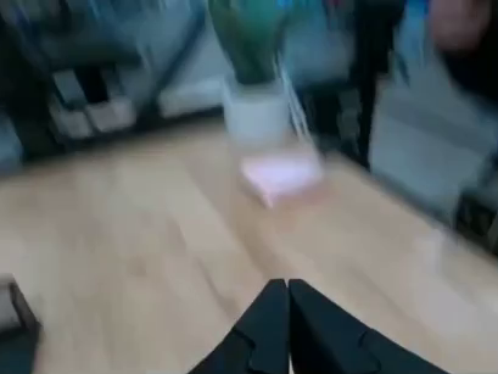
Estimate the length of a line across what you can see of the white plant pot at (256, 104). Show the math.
Physical size ~ 9.4 cm
Edge pixels: (224, 114), (289, 114)
Size in the image = 289 - 224 = 65 px
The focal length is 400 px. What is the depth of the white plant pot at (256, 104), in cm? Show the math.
Distance = focal length * physical size / size in the image = 400 * 9.4 / 65 = 57.8 cm
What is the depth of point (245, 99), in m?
0.541
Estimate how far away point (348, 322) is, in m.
0.077
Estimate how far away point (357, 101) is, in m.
0.721
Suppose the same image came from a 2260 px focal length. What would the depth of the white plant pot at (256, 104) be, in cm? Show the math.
Distance = focal length * physical size / size in the image = 2260 * 9.4 / 65 = 326.8 cm
